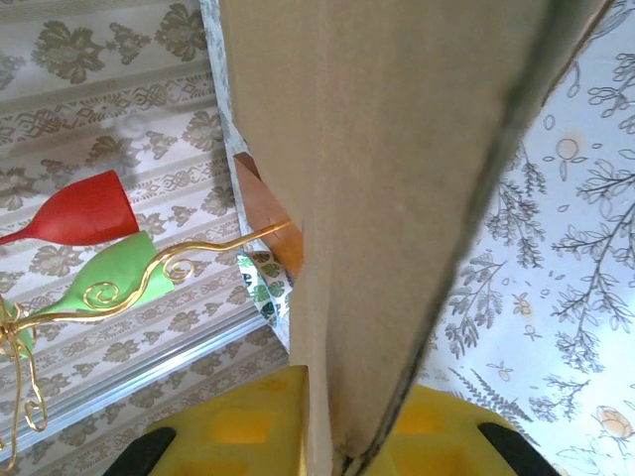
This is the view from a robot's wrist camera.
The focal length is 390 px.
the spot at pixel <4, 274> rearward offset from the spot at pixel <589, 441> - 342 mm
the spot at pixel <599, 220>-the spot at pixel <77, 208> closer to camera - the spot at pixel <599, 220>
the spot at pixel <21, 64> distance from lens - 425 mm
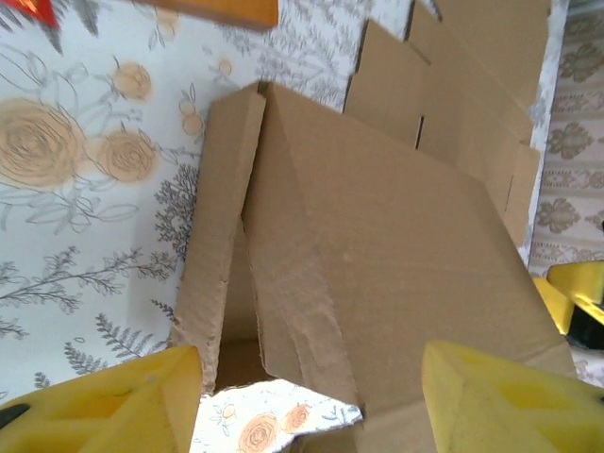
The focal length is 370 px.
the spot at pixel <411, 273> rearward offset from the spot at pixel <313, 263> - 38 mm
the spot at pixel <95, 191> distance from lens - 189 mm
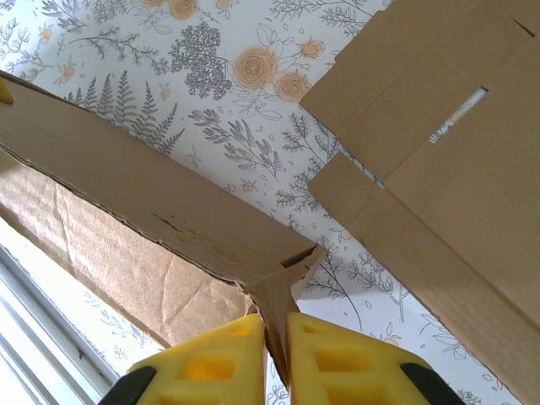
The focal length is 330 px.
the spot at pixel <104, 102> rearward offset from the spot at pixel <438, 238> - 86 mm
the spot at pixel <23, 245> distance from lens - 350 mm
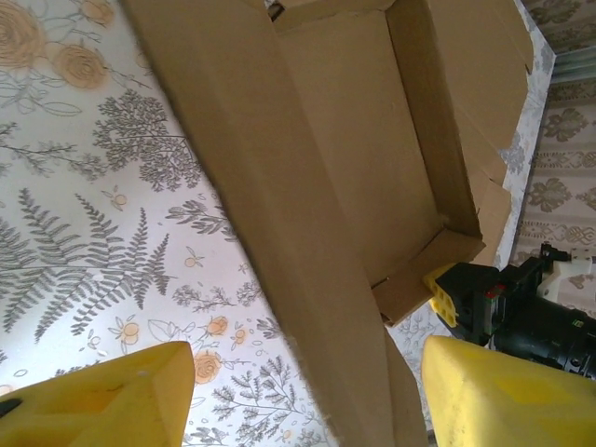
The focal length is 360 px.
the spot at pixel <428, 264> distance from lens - 399 mm
